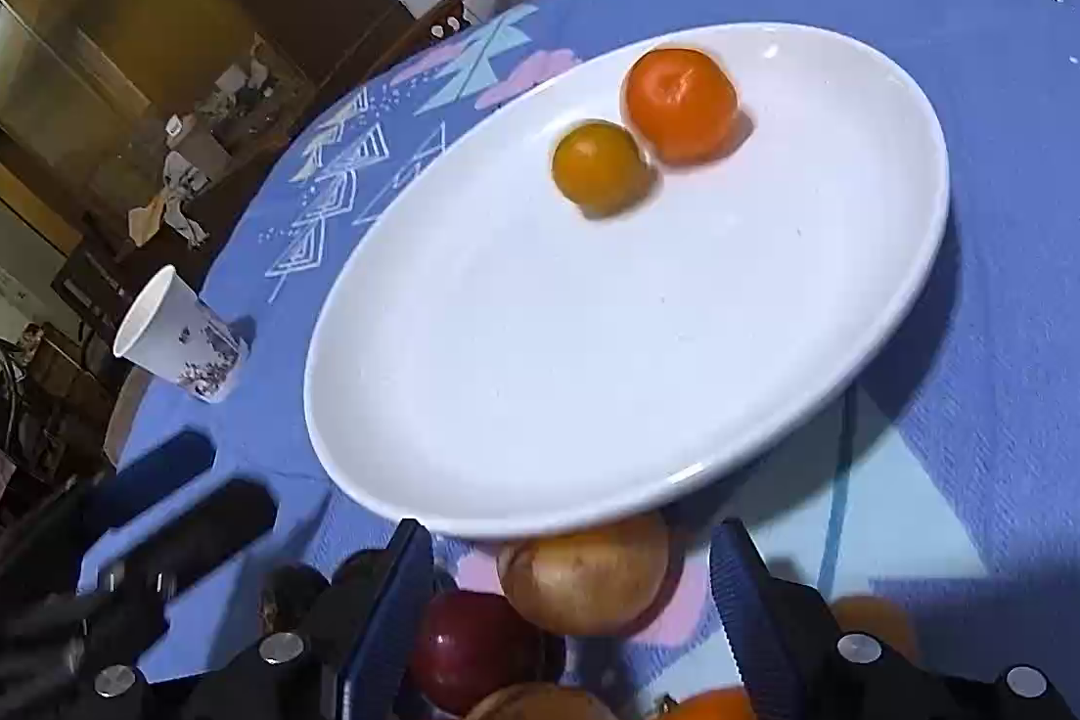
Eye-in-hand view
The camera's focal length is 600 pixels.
**How wide must the gripper open to fit around the smaller yellow-orange fruit at (601, 167) (cm)? Leave out the unit.**
3.6

**How far does the camera sit from the white plate at (493, 387) (cm)? Leave out the unit.**
22.2

**Who's closer to the camera, the paper cup at (180, 343) or the orange mandarin at (681, 104)?**
orange mandarin

